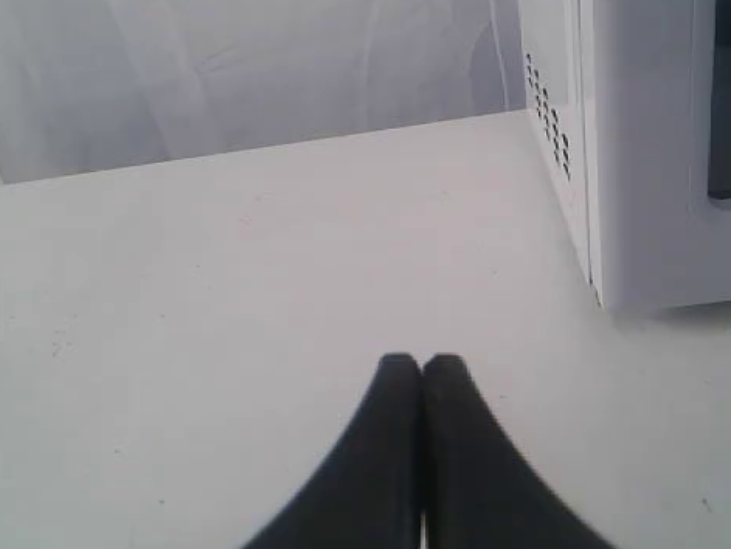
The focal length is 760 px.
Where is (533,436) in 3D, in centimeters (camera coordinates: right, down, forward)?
(7.4, 7.1, 34.3)

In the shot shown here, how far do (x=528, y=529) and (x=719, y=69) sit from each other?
270 millimetres

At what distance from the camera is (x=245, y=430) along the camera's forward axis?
15.22 inches

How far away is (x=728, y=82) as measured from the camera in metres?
0.284

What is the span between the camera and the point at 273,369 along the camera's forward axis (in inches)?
16.15

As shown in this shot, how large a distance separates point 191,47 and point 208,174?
120mm

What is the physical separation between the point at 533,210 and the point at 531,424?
0.164 metres

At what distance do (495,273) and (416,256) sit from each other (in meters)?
0.052

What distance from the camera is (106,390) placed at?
0.430 metres

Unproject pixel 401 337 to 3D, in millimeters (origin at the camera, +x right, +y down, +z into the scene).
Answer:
(19, 33, 404)

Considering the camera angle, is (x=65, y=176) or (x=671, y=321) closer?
(x=671, y=321)

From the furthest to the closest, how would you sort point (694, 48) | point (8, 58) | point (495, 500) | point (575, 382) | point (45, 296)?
point (8, 58)
point (45, 296)
point (575, 382)
point (694, 48)
point (495, 500)

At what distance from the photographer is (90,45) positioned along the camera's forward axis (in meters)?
0.643

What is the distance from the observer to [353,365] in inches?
15.68

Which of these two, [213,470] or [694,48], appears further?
[213,470]

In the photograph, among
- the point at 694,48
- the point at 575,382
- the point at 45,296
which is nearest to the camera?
the point at 694,48

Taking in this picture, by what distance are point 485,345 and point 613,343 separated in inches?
2.46

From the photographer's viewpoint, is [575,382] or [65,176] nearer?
[575,382]

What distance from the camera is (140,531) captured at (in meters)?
0.366

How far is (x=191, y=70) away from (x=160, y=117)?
0.059 m

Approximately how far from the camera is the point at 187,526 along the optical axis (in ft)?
1.182

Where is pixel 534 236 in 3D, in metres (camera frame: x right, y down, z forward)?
(0.100, -0.022, 0.446)

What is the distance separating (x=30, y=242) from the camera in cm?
56.9
